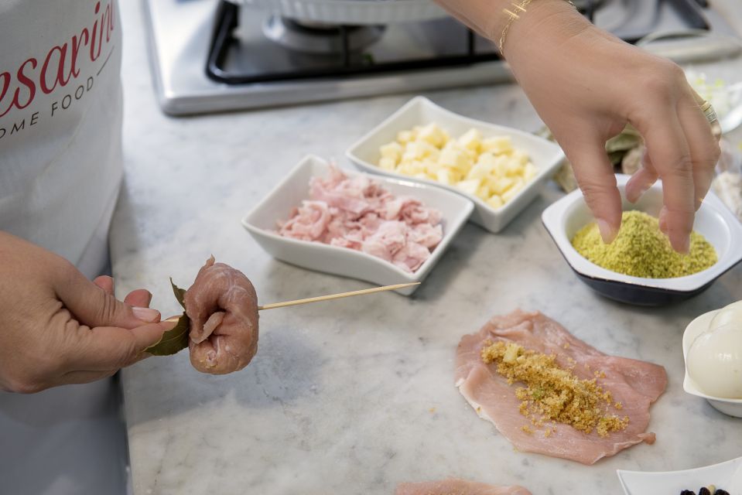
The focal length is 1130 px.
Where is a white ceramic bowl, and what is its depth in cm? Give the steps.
Pixel: (346, 255)
Endpoints: (242, 221), (454, 233)
Apparent span = sqrt((454 - 242)^2 + (233 - 221)^2) = 212 px
Physical span: about 16.0 cm
Depth = focal length * physical span / apparent span = 1130 * 16.0 / 212 = 85.3 cm
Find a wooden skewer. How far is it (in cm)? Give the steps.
Pixel: (336, 295)
Endpoints: (258, 308), (418, 283)
Apparent span = sqrt((418 - 258)^2 + (308 - 283)^2) = 162 px
Physical span: about 11.1 cm
Depth = focal length * physical span / apparent span = 1130 * 11.1 / 162 = 77.4 cm
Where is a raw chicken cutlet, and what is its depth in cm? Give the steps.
Pixel: (569, 356)
Endpoints: (456, 358), (647, 415)
Apparent span = sqrt((647 - 456)^2 + (415 - 358)^2) = 199 px
Physical span: about 13.4 cm
Depth = focal length * physical span / apparent span = 1130 * 13.4 / 199 = 76.1 cm
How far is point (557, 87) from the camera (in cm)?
72.2
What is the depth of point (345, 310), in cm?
82.2
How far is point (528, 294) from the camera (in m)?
0.829
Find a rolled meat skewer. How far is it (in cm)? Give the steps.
Pixel: (231, 316)
Endpoints: (162, 351), (417, 284)
Apparent span = sqrt((417 - 162)^2 + (351 - 284)^2) = 264 px
Physical span: about 16.9 cm
Depth = focal length * physical span / apparent span = 1130 * 16.9 / 264 = 72.3 cm
